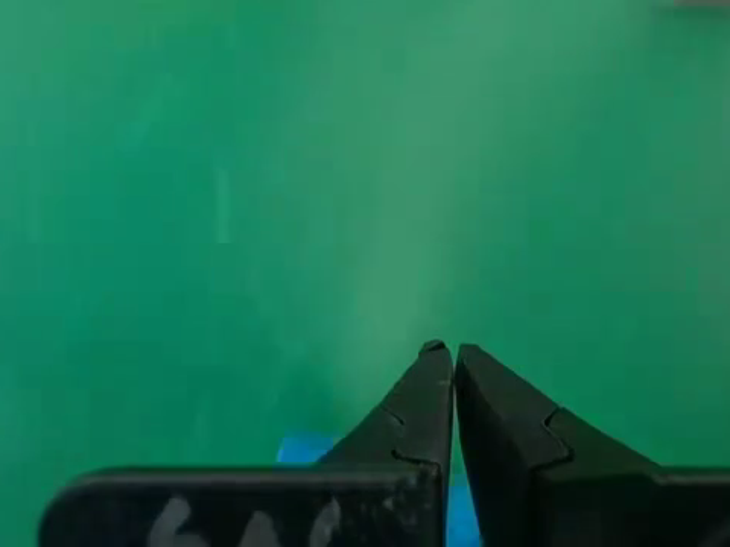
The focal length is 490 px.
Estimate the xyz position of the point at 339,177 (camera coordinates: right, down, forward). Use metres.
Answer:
(-0.011, -0.046, 0.239)

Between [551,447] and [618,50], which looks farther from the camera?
[618,50]

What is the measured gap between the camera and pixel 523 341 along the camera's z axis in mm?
241

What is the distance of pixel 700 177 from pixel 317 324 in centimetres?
23.2

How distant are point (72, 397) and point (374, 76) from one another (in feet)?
0.649

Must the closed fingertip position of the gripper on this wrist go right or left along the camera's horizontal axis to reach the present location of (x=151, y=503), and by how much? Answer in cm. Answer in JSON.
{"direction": "left", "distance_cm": 3.6}

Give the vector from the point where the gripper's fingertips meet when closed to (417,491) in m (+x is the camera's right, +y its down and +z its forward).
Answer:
(-0.017, -0.004, -0.073)

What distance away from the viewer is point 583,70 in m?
0.263

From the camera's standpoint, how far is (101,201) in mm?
224

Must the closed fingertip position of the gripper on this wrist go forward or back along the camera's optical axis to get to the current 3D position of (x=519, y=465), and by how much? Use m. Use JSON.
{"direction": "back", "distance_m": 0.047}

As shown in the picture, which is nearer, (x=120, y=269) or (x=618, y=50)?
(x=120, y=269)

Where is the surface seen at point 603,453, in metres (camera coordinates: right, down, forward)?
(0.029, 0.022, 0.058)

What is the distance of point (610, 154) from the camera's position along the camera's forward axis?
26.0 cm

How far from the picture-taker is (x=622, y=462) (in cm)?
5.5

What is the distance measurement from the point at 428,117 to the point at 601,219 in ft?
0.353

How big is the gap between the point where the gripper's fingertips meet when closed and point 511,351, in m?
0.143

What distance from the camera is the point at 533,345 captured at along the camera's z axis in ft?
0.790

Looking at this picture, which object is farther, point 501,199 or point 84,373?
point 501,199

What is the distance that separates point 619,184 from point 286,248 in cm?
18.1

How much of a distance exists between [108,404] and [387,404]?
0.180m

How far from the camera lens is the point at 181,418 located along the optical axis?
0.217 metres

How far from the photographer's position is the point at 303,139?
0.239 metres

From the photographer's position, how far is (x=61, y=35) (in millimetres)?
230

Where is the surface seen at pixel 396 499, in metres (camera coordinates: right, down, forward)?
(0.002, 0.016, 0.035)

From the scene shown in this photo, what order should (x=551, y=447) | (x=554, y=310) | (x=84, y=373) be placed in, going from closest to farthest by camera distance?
(x=551, y=447)
(x=84, y=373)
(x=554, y=310)

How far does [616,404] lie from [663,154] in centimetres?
14.4

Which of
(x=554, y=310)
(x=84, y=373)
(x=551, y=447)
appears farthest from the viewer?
(x=554, y=310)
